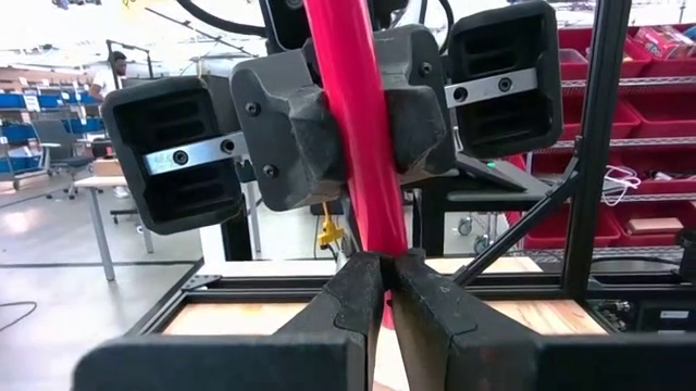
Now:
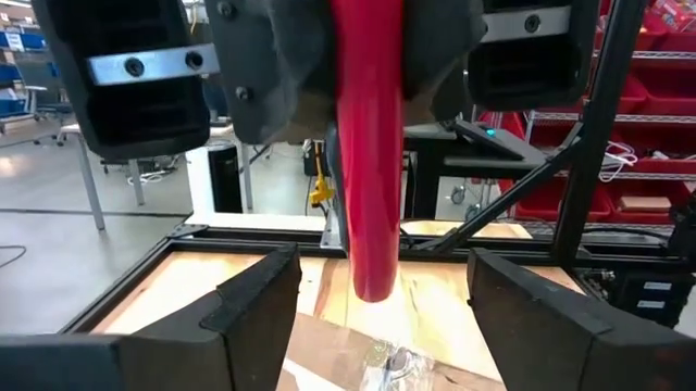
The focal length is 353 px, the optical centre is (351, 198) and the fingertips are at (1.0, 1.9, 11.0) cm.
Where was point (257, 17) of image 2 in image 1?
[278, 112]
